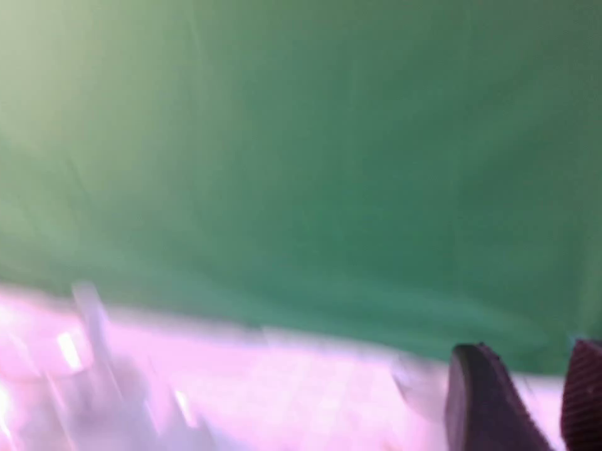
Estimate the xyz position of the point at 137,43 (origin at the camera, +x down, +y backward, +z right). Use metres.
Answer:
(-0.224, -0.716, -0.200)

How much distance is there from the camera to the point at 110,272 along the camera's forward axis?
2.549ft

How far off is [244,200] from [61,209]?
0.263m

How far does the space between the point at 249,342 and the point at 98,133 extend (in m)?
0.336

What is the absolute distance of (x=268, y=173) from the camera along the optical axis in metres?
0.703

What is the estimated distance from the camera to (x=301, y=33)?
0.661 meters

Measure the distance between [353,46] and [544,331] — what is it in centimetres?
39.8

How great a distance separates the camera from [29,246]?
0.806m

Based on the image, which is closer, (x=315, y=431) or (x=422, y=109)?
(x=315, y=431)

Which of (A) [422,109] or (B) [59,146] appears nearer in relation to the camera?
(A) [422,109]

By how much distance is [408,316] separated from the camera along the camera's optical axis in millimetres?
690

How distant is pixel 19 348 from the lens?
0.610m

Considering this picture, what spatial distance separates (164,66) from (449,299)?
450 millimetres

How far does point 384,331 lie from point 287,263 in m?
0.148

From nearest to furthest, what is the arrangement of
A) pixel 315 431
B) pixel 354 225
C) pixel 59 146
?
pixel 315 431 → pixel 354 225 → pixel 59 146

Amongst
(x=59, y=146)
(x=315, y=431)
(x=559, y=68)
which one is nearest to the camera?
(x=315, y=431)

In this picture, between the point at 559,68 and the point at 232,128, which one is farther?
the point at 232,128

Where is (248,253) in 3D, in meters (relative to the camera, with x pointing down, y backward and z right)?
(0.036, -0.731, -0.067)

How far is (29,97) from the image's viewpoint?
0.772 m

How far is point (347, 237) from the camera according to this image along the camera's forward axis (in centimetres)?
69.4

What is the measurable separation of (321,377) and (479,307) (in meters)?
0.210

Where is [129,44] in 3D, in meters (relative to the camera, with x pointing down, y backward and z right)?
(-0.223, -0.719, -0.211)

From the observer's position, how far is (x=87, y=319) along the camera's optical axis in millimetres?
709
